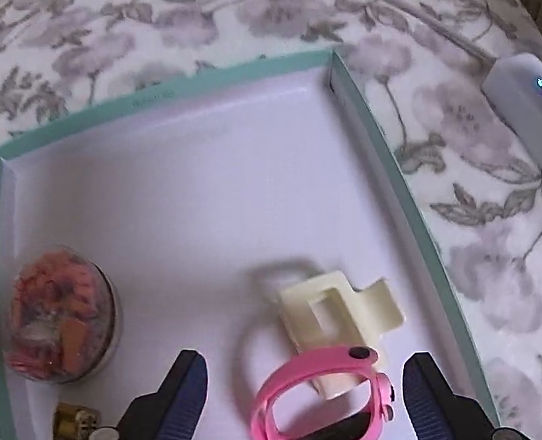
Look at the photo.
Q: Check: the floral bedspread seen at (493, 194) nearer than 100 mm to camera?
A: no
Q: Estimate depth: the shallow teal-rimmed white cardboard tray seen at (188, 181). (Unit: mm) Reply in plain English.
A: 234 mm, roughly.
Q: Looking at this photo, what's the depth of the pink plastic wristwatch seen at (326, 406) in mm? Reply in plain English.
A: It's 179 mm away.
Q: How far is the cream plastic clip seen at (333, 315) from me, looking through this camera in mm? Reply in plain English.
A: Roughly 173 mm.
